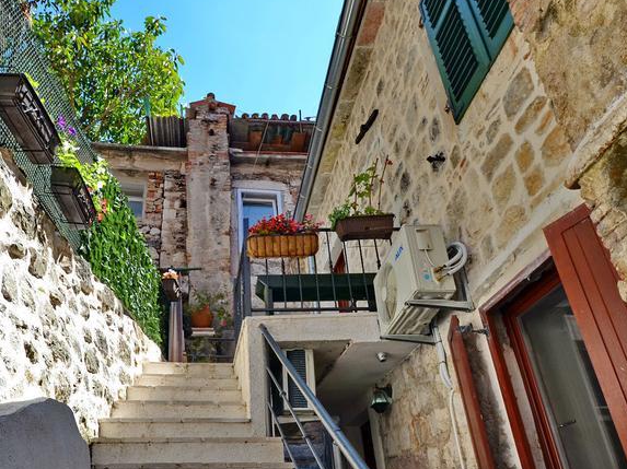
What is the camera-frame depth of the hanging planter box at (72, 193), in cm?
301.4
